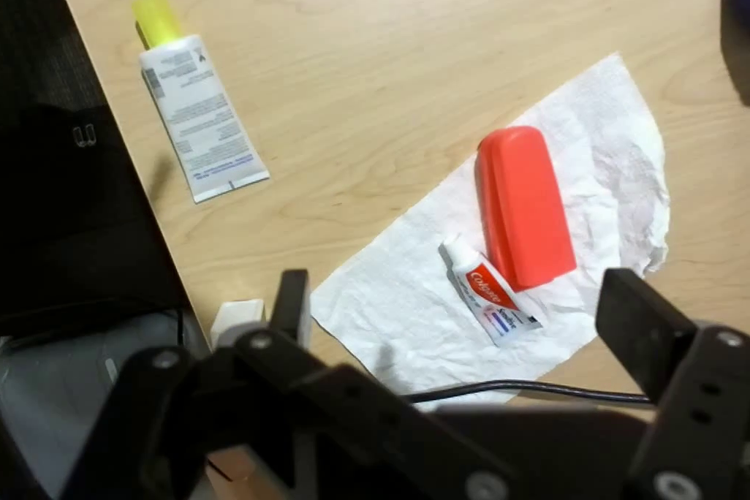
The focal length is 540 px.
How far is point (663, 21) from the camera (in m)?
0.370
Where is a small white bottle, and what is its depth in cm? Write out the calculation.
Location: (222, 164)
Opposite edges: (157, 106), (219, 81)
Size in pixels = √((219 - 157)² + (106 - 81)²) = 67 px
True size ≈ 4.2 cm
Distance from the camera = focal length · true size / size in pixels = 540 · 4.2 / 67 = 33.9 cm
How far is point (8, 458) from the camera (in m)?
1.118
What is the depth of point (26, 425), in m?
0.988
